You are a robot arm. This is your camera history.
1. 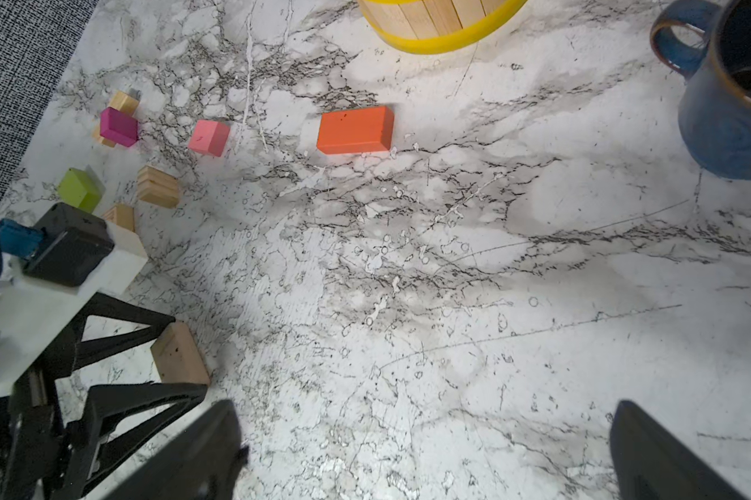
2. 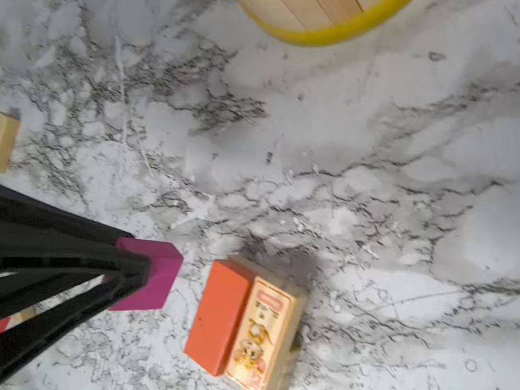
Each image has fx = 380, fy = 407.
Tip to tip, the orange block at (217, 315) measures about 6.4 cm.
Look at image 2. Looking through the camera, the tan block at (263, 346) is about 21.2 cm away.
